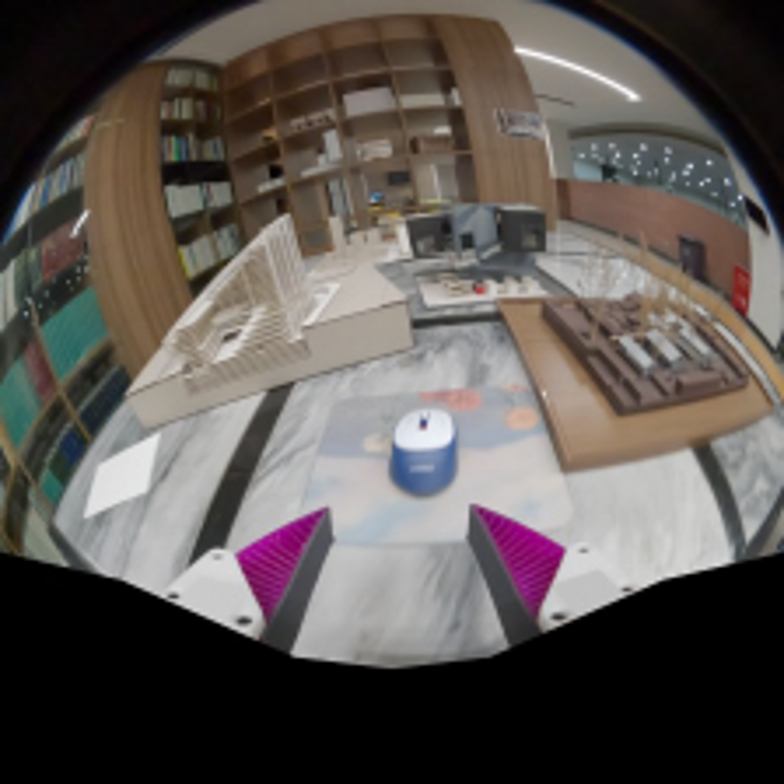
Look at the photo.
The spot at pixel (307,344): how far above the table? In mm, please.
Measured up from the table, the spot at pixel (307,344) is at 58 mm.

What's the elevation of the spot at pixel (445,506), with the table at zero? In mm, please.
Measured up from the table, the spot at pixel (445,506) is at 0 mm.

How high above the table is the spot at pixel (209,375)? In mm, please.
Relative to the table, the height of the spot at pixel (209,375) is 60 mm.

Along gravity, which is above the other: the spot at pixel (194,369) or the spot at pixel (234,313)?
Of the spot at pixel (194,369) and the spot at pixel (234,313), the spot at pixel (234,313) is higher.

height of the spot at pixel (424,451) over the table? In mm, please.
The spot at pixel (424,451) is 39 mm above the table.

